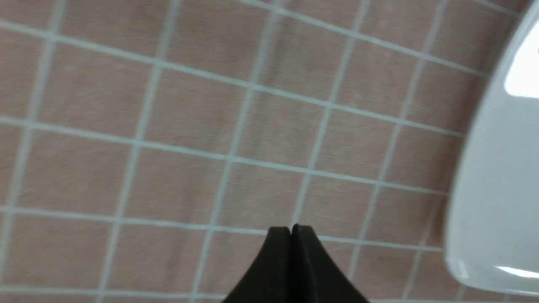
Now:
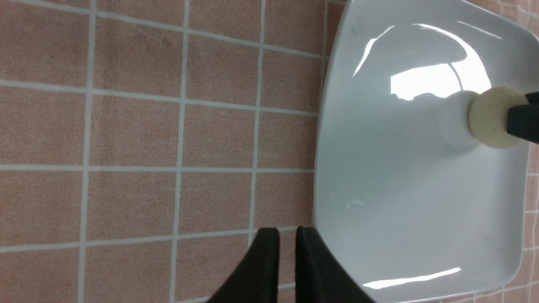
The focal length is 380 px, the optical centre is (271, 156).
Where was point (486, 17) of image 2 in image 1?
out of view
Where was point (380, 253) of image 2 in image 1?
[504, 237]
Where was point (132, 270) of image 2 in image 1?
[264, 193]
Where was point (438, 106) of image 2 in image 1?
out of view
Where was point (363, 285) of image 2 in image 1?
[478, 265]
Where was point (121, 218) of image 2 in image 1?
[265, 141]
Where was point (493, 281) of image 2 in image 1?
out of view
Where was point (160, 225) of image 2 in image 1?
[296, 156]
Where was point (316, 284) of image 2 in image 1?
on the gripper
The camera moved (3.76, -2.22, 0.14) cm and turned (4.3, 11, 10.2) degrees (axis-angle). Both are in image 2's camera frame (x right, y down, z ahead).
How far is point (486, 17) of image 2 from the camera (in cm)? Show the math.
In image 1: out of view, so can't triangulate
Depth by eye ≈ 32.5 cm
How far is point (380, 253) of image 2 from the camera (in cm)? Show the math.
In image 1: (504, 237)
Lens distortion: small
With the camera's turn undone = (504, 237) rotated by (-4.3, -11, -10.2) degrees = (428, 225)
Shift in x = 428 - 380 = 48 px
Pixels from centre = 428 - 271 = 157 px
Depth = (focal length · move right - pixels from centre · move ahead) / shift = (380 · 3.76 - 157 · 0.14) / 48 = (1428.8 - 21.98) / 48 = 1406.82 / 48 = 29.3 cm
